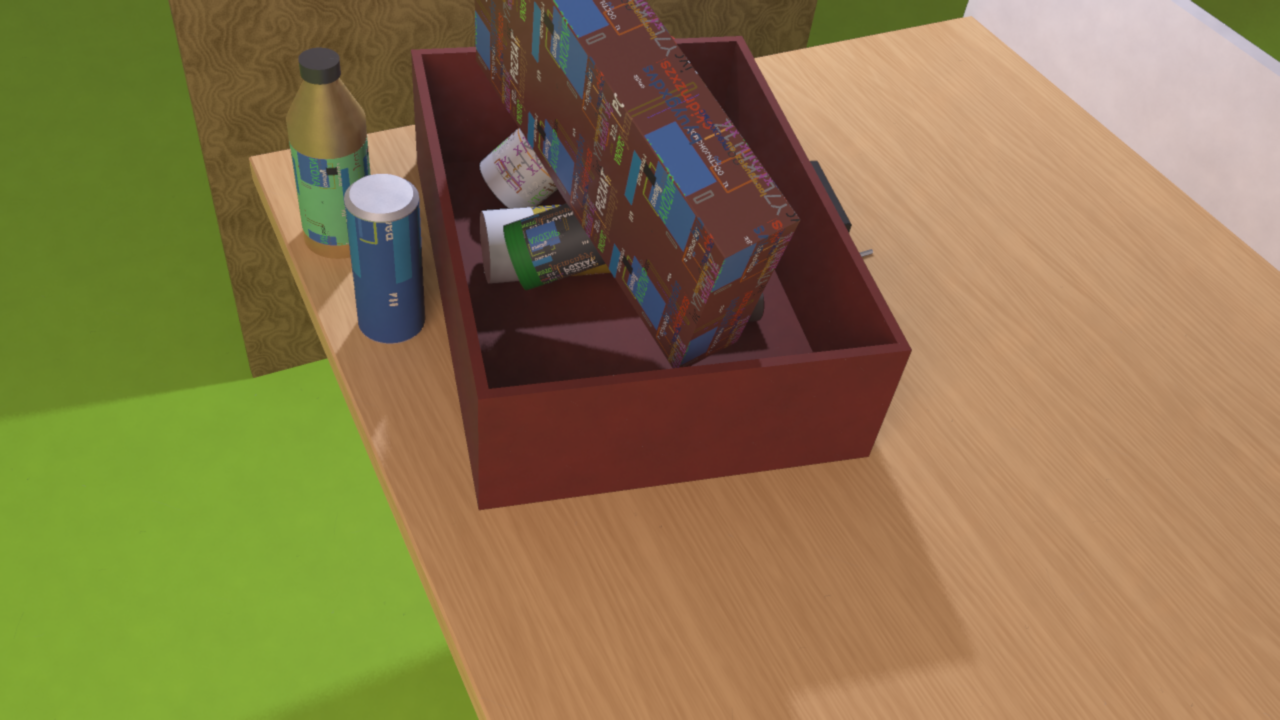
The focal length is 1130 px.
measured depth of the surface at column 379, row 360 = 88 cm
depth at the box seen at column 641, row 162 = 68 cm
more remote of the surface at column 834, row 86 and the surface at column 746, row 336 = The surface at column 834, row 86
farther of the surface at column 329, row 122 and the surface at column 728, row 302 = The surface at column 329, row 122
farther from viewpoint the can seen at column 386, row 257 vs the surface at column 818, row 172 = The surface at column 818, row 172
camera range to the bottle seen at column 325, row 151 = 88 cm
